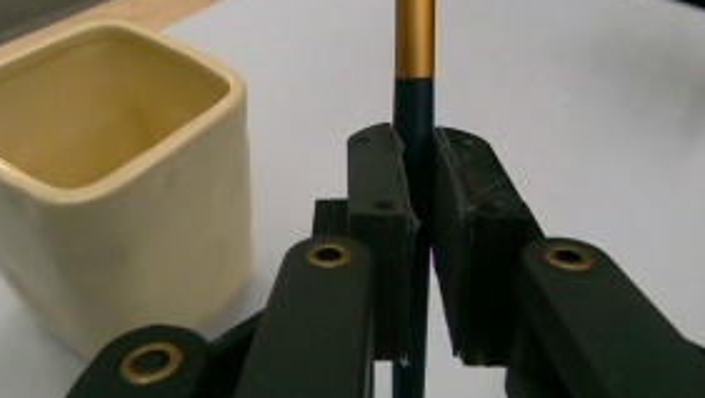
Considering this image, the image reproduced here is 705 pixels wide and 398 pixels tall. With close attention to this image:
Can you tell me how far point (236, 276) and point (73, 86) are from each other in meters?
0.104

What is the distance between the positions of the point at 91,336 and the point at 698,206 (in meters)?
0.343

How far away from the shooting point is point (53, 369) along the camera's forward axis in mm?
232

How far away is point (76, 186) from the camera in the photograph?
237 millimetres

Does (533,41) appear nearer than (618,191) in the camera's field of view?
No

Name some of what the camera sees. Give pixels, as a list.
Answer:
- brush [413,6]

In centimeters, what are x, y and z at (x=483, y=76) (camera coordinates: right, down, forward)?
(10.3, -9.6, 41.7)

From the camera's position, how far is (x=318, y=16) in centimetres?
45.8

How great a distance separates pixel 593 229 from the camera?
0.314 meters

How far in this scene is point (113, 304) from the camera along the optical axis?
7.33 inches

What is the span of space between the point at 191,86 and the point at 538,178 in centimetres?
22.5

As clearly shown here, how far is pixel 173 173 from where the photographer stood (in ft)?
0.566

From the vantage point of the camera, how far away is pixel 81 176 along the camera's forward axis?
0.237 m

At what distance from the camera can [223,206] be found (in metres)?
0.208

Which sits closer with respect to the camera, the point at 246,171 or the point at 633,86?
the point at 246,171

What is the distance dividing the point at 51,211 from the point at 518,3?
0.468 metres

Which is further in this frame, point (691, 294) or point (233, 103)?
point (691, 294)

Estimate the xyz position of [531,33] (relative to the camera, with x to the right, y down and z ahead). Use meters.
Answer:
(0.158, -0.146, 0.468)
